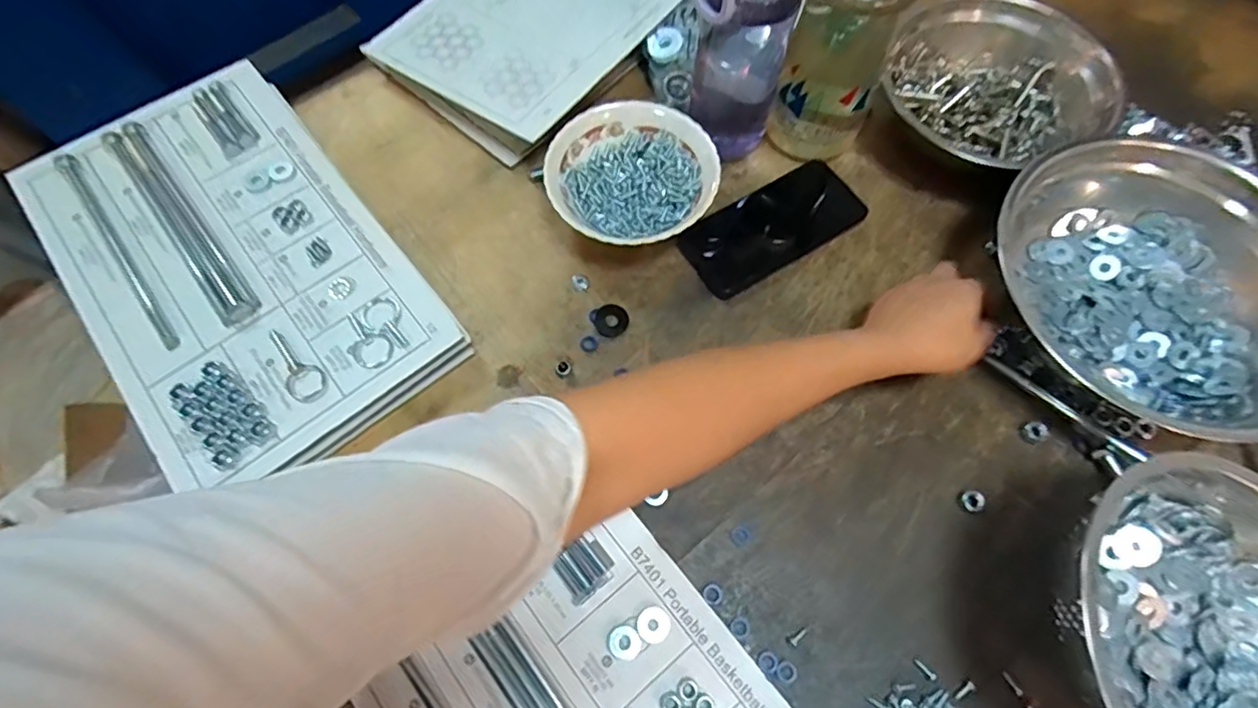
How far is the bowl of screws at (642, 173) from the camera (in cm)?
52.2
